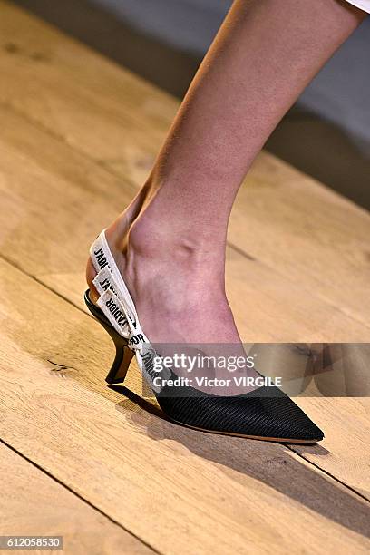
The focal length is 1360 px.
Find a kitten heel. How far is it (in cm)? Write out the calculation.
Location: (120, 364)
Endpoints: (114, 383), (125, 344)
Size in the image = √((125 − 114)² + (383 − 344)²) = 41 px
Actual size ≈ 3.7 cm
Distance = focal length × actual size ÷ size in the image = 1360 × 3.7 ÷ 41 = 122.7 cm
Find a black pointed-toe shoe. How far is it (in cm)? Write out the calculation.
Location: (182, 398)
Endpoints: (86, 295), (315, 442)
Size in the image = √((315 − 86)² + (442 − 295)²) = 272 px
Actual size ≈ 23.9 cm
Distance = focal length × actual size ÷ size in the image = 1360 × 23.9 ÷ 272 = 119.5 cm
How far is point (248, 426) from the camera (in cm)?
118.9
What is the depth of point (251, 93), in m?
1.146
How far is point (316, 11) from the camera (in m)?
1.115
